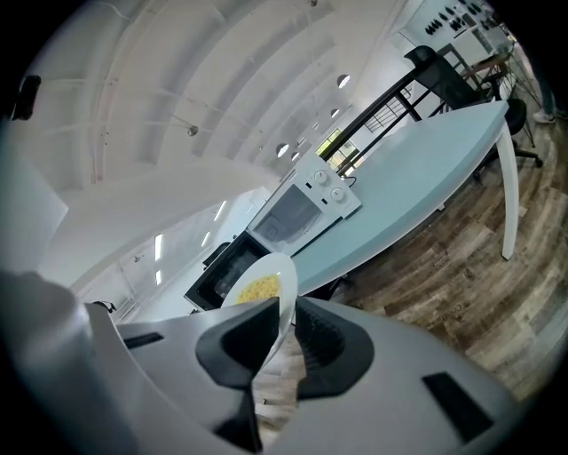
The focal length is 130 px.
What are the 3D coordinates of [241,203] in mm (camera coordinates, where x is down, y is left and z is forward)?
(-1056, 1830, 5338)

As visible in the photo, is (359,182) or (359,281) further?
(359,281)

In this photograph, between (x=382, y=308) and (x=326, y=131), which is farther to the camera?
(x=326, y=131)

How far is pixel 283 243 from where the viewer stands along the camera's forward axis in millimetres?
690

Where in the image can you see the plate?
[282,268]

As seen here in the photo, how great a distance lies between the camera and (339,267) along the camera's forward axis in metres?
0.344

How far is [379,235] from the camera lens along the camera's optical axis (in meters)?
0.274

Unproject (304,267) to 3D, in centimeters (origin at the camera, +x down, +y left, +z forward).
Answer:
(13.6, -6.6, 46.0)

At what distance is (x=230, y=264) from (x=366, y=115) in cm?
130.2

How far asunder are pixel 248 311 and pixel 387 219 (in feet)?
1.123

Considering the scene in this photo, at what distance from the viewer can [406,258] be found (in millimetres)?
844

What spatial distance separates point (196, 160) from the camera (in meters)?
2.882

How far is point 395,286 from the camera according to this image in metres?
0.772

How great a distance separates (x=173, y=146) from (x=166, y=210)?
147.1 centimetres

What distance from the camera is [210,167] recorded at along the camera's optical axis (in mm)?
3183

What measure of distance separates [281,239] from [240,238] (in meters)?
0.238

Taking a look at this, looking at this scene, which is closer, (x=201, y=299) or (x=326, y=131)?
(x=201, y=299)

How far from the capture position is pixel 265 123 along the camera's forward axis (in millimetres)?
3658
